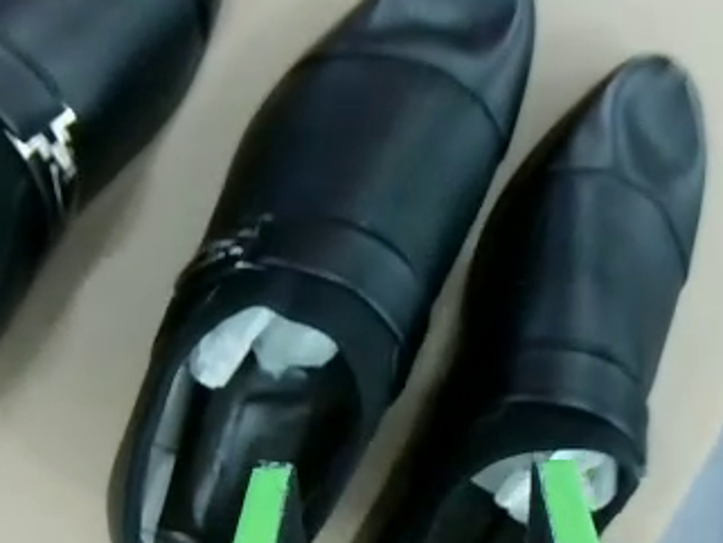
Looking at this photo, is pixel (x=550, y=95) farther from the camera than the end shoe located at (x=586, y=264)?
yes
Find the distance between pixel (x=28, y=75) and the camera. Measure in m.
0.240 metres
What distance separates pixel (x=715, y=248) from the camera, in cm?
35.2 centimetres
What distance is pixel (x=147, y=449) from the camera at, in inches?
10.2 inches
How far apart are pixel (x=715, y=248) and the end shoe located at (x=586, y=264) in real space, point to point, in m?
0.106 metres
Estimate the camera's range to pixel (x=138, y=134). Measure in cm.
29.3 centimetres
